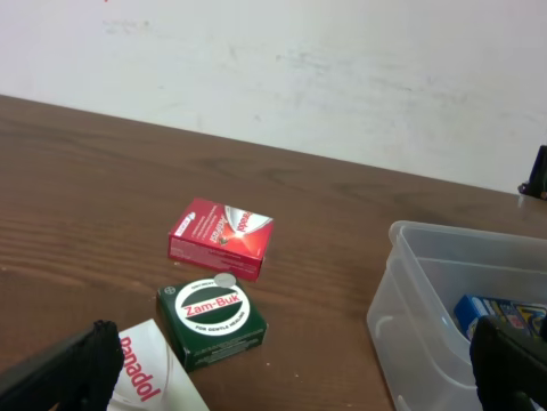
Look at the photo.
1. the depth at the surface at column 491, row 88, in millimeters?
568mm
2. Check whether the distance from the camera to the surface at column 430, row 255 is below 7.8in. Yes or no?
no
